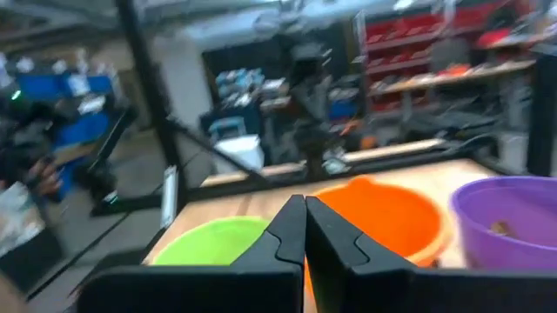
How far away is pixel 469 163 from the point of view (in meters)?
0.649

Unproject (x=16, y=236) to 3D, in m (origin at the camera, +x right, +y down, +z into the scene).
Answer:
(-1.796, 0.535, 1.913)

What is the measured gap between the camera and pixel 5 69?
8.809 feet

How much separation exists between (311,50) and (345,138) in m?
1.713

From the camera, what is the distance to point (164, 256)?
0.330m

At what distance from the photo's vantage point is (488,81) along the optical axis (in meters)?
3.232

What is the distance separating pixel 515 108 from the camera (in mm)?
3201

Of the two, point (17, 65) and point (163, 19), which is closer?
point (17, 65)

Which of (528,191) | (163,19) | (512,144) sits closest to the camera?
(528,191)

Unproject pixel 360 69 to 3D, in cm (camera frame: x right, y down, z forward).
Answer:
(111.5, -121.2, 382.0)

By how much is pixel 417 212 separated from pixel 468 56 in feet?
12.891

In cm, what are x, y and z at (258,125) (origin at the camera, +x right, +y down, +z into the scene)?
(-20.6, -32.9, 278.9)

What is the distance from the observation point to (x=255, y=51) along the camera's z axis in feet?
14.075

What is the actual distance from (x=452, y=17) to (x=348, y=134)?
8.477ft

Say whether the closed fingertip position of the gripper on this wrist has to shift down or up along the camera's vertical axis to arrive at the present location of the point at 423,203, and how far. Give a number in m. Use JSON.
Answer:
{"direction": "down", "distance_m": 0.029}

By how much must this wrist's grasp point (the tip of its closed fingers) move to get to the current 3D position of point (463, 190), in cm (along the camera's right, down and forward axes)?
(20.9, 1.9, 22.2)

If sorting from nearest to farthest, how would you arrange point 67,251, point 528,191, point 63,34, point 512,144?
point 528,191 < point 67,251 < point 512,144 < point 63,34

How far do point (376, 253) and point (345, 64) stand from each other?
4.122 meters

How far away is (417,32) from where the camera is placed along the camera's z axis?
139.95 inches

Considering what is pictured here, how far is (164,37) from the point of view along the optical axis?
466.6 centimetres

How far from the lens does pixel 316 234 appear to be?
0.270 ft

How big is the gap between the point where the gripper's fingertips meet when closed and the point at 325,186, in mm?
589

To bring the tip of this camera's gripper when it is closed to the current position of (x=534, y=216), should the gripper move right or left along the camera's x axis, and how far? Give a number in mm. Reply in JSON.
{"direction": "right", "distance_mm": 292}

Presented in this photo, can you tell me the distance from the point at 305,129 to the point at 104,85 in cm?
443.5

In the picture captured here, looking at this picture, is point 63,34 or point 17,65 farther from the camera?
point 63,34

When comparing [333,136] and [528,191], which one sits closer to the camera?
[528,191]

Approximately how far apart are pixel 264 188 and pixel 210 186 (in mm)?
165
